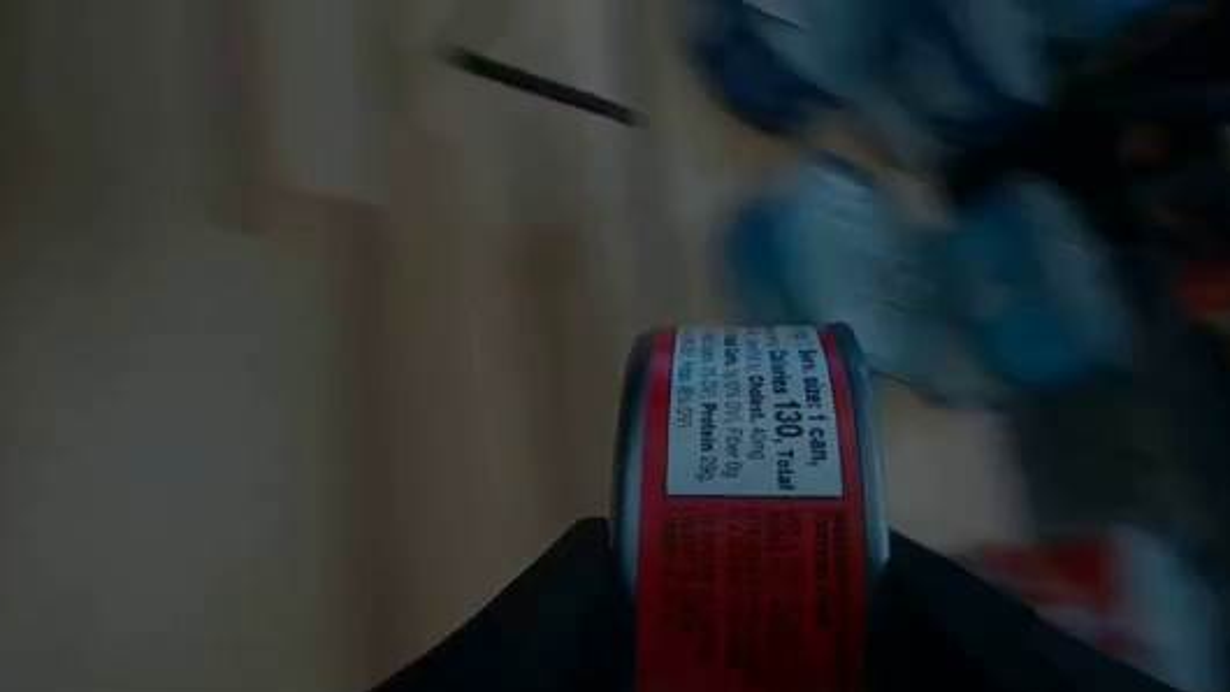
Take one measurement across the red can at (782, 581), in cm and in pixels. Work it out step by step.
Physical size ≈ 2.7 cm
Opposite edges: (632, 583), (867, 580)
Size in the image = √((867 - 632)² + (583 - 580)²) = 235 px
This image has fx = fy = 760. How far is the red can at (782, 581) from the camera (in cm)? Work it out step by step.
Depth = focal length · physical size / size in the image = 760 · 2.7 / 235 = 8.7 cm
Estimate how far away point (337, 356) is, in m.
0.325
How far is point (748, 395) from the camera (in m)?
0.097
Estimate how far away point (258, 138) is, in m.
0.328
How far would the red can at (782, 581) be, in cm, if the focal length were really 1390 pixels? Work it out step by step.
Depth = focal length · physical size / size in the image = 1390 · 2.7 / 235 = 16.0 cm
